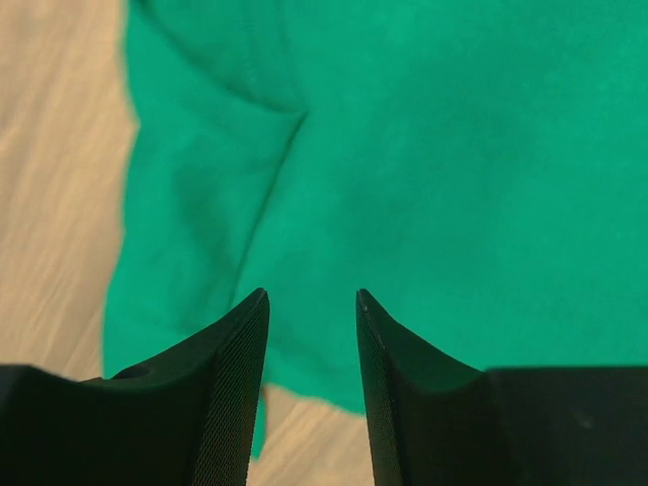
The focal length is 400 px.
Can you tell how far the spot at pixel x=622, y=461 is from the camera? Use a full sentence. From the lens, the spot at pixel x=622, y=461 is about 1.2 inches away.
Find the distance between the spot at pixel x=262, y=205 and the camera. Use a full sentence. In this image, the depth of the spot at pixel x=262, y=205 is roughly 9.0 inches.
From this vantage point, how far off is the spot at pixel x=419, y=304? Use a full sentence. The camera sees the spot at pixel x=419, y=304 at a depth of 9.1 inches.
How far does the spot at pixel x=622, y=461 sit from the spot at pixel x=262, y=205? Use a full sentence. The direct distance between the spot at pixel x=262, y=205 and the spot at pixel x=622, y=461 works out to 8.3 inches.
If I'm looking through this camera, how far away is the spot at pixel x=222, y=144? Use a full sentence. Measured from the camera, the spot at pixel x=222, y=144 is 8.7 inches away.
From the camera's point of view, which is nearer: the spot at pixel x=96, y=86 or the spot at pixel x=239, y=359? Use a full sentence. In the comparison between the spot at pixel x=96, y=86 and the spot at pixel x=239, y=359, the closer to the camera is the spot at pixel x=239, y=359.
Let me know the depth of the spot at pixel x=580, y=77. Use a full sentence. Measured from the camera, the spot at pixel x=580, y=77 is 7.3 inches away.
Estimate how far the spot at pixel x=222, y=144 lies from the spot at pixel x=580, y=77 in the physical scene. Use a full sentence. The straight-line distance between the spot at pixel x=580, y=77 and the spot at pixel x=222, y=144 is 7.3 inches.
